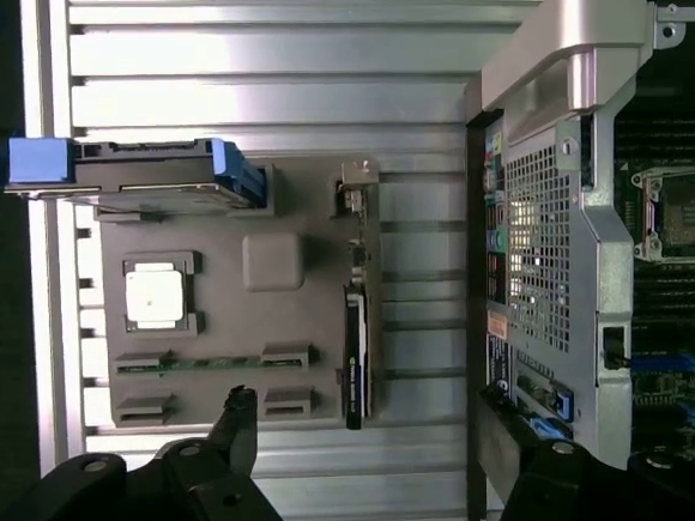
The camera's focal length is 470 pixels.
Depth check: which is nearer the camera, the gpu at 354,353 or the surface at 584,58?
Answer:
the surface at 584,58
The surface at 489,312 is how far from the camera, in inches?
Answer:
around 14.2in
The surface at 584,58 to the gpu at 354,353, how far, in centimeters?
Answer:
around 20.4cm
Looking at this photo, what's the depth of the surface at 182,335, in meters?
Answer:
around 0.359m
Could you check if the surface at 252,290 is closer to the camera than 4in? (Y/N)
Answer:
N
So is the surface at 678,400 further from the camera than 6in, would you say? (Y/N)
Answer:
Y
